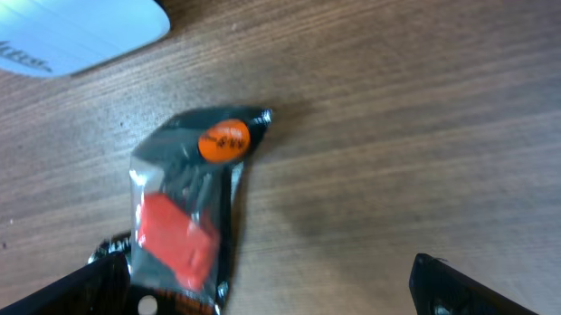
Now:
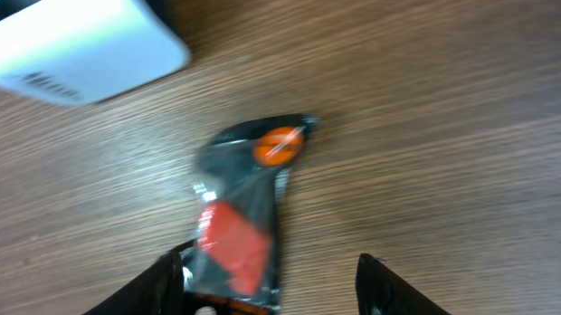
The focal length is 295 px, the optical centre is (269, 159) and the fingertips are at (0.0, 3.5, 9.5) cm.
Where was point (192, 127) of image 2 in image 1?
[178, 105]
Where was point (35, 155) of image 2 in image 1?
[9, 132]
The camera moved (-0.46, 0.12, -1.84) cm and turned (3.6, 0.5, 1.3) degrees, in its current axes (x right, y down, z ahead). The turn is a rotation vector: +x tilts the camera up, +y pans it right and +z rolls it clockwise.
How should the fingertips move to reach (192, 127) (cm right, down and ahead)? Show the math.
Same point in image 1: (178, 105)
Lens distortion: small
Corrected for the turn = (178, 105) rotated by (-3.6, -0.5, -1.3) degrees = (175, 126)
Disparity in x = 175 - 192 = -17 px
Pixels from centre = 175 - 269 = -94 px
Depth = (focal length * move right - pixels from centre * move ahead) / disparity = (295 * (-0.46) - (-94) * (-1.84)) / (-17) = (-135.7 - 172.96) / (-17) = -308.66 / (-17) = 18.2 cm
Right of the camera = (x - centre x) * depth / focal length = (192 - 269) * 18.2 / 295 = -4.8 cm
Down from the camera = (y - centre y) * depth / focal length = (127 - 159) * 18.2 / 295 = -2.0 cm
From the fingertips = (right, down, depth) - fingertips = (-4.8, -2.0, 18.2) - (0.0, 3.5, 9.5) = (-4.8, -5.5, 8.7) cm
If I closed now, would that point be between the fingertips? no
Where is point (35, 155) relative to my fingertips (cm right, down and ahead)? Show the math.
Same point in image 1: (9, 132)
Lens distortion: small
Corrected for the turn = (9, 132) rotated by (-3.6, -0.5, -1.3) degrees = (5, 156)
Disparity in x = 5 - 35 = -30 px
Pixels from centre = 5 - 269 = -264 px
Depth = (focal length * move right - pixels from centre * move ahead) / disparity = (295 * (-0.46) - (-264) * (-1.84)) / (-30) = (-135.7 - 485.76) / (-30) = -621.46 / (-30) = 20.7 cm
Right of the camera ≈ -16.7 cm
Down from the camera ≈ -0.3 cm
From the fingertips = (right, down, depth) - fingertips = (-16.7, -0.3, 20.7) - (0.0, 3.5, 9.5) = (-16.7, -3.8, 11.2) cm
If I closed now, would that point be between the fingertips? no
